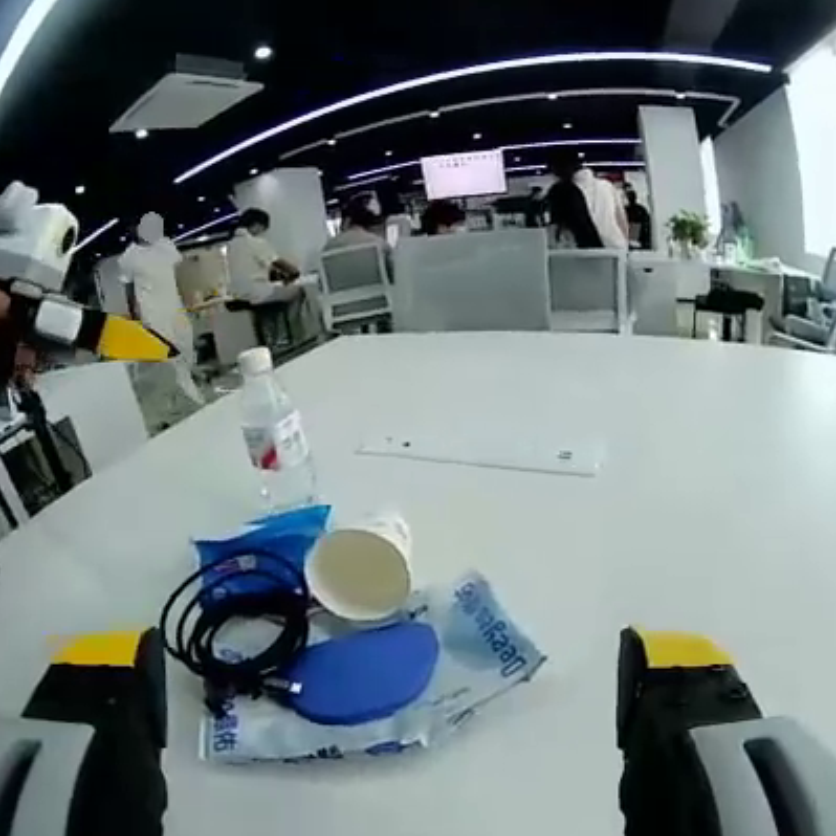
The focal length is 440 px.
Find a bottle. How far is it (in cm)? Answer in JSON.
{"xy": [271, 424], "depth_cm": 42.9}
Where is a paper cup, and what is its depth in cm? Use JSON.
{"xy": [359, 577], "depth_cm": 30.9}
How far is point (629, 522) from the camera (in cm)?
37.3
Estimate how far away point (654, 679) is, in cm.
7.1
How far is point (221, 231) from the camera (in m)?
5.322
